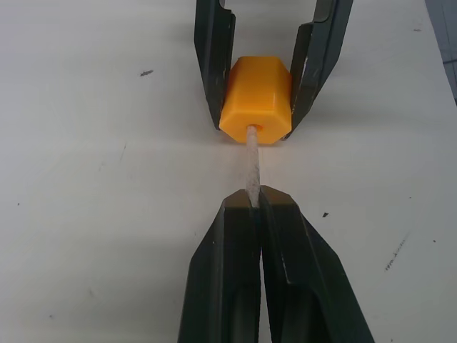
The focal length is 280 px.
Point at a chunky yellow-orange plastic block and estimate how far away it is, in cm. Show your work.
Pixel: (258, 96)
Edges: (225, 100), (289, 100)
Span in the image = 289 − 225 = 64 px
Physical span ≈ 2.8 cm
Distance from the camera = focal length × physical span / span in the image = 280 × 2.8 / 64 = 12.2 cm
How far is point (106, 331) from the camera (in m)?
0.109
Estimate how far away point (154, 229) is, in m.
0.124
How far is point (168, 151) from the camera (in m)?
0.139
